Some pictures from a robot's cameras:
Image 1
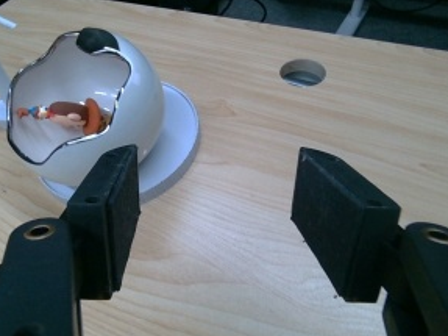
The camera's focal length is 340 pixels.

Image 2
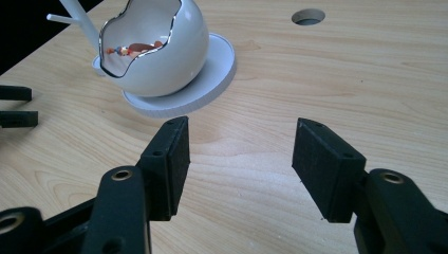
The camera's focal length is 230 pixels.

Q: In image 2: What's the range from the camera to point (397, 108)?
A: around 22.6 centimetres
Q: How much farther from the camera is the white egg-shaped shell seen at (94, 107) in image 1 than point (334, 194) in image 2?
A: 22.9 centimetres
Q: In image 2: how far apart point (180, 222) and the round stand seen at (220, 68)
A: around 19.3 centimetres
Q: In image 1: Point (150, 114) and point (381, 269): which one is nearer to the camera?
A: point (381, 269)
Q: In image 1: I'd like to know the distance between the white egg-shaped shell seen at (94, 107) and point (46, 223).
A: around 26.2 centimetres
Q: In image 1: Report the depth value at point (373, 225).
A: around 7.6 centimetres
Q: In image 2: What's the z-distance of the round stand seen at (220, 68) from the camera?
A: around 30.3 centimetres
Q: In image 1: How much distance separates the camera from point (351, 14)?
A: around 150.8 centimetres
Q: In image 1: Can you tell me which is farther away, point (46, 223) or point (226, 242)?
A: point (226, 242)
